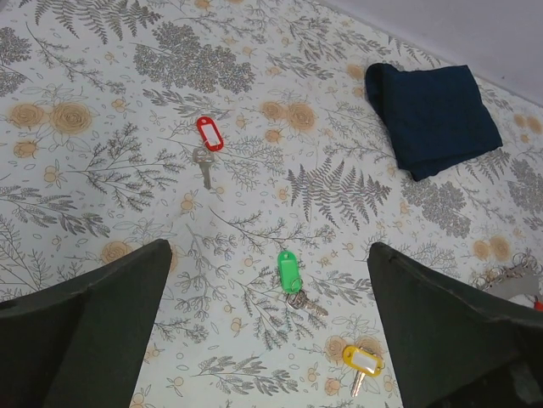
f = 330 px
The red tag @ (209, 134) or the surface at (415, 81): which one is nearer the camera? red tag @ (209, 134)
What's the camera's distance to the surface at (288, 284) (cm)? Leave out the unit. 37.3
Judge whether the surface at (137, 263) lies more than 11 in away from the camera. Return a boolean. False
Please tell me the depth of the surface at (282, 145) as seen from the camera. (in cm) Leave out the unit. 43.2
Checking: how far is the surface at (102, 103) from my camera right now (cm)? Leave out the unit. 37.2
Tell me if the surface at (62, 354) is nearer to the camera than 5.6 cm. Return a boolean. False
